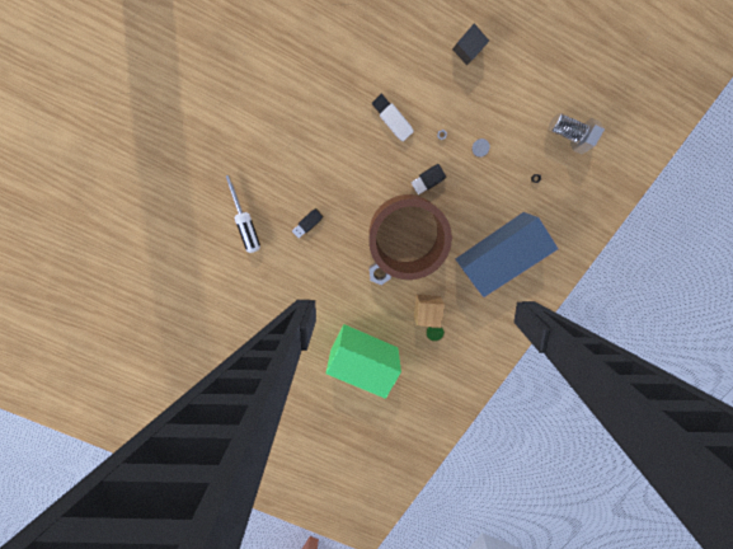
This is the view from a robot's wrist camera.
1. the depth at the block at 507,253?
[A] 627 millimeters [B] 402 millimeters [C] 976 millimeters
B
2. Measure the nut at 377,278 to the coin at 480,148, straight line.
[A] 904 millimeters [B] 194 millimeters [C] 1951 millimeters [D] 419 millimeters
B
3. the depth at the coin at 480,148?
[A] 405 millimeters [B] 1912 millimeters [C] 880 millimeters [D] 186 millimeters
A
4. Between the plug at 428,178 and the block at 507,253, how far is it?
[A] 123 millimeters [B] 59 millimeters [C] 178 millimeters [D] 85 millimeters
A
5. What's the length of the vector from point 544,209 to the USB stick at 308,223?
[A] 573 millimeters [B] 284 millimeters [C] 403 millimeters
B
